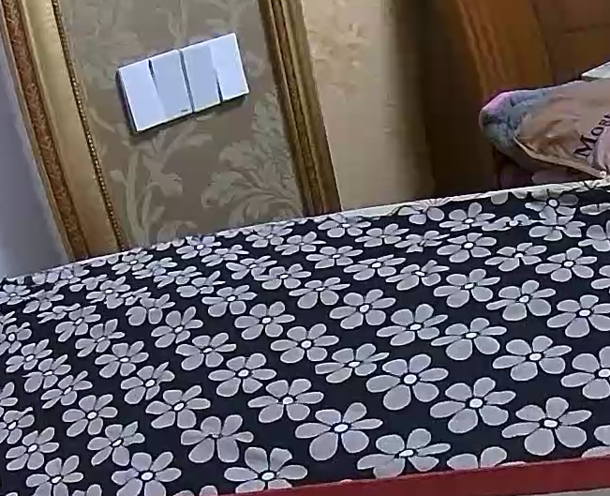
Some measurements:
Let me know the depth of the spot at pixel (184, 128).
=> Somewhere near 37.8 inches.
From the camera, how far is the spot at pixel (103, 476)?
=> 12.8 inches.
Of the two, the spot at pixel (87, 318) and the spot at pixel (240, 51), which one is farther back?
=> The spot at pixel (240, 51) is farther.
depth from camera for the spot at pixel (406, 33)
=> Around 46.0 inches.
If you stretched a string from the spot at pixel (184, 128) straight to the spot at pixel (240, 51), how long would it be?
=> Around 5.4 inches, point to point.
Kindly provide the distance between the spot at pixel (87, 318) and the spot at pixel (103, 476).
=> Just about 7.5 inches.
